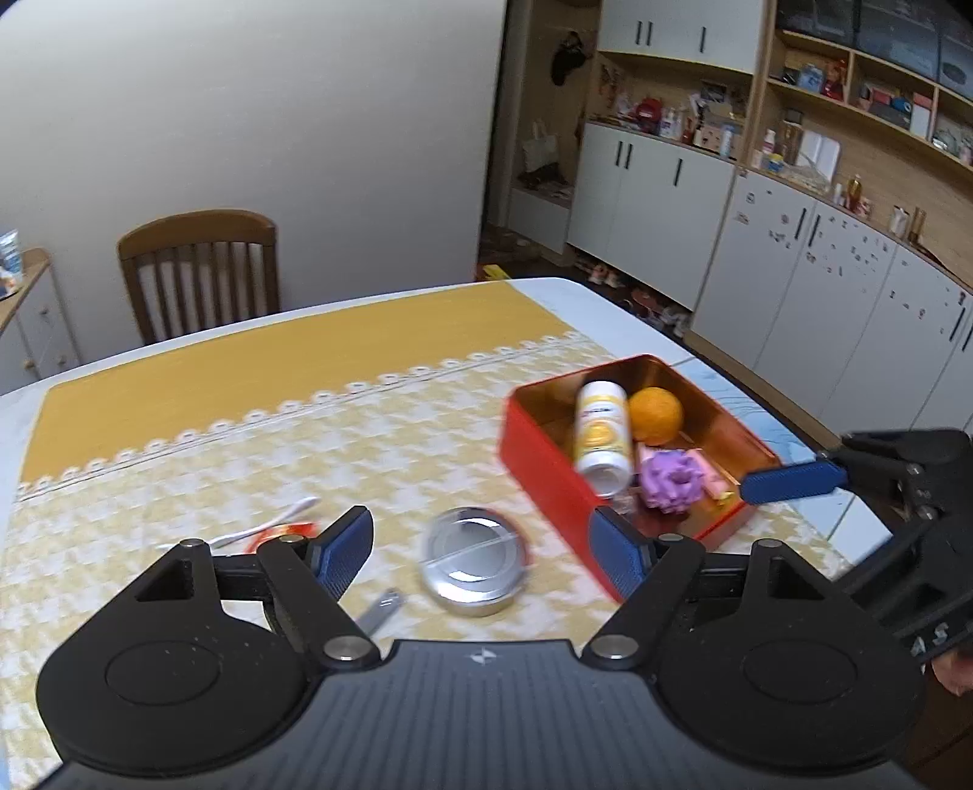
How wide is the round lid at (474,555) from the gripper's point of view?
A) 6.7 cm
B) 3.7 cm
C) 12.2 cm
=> A
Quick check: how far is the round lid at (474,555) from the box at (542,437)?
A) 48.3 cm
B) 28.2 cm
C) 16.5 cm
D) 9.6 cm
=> D
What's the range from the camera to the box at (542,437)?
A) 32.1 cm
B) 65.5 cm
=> A
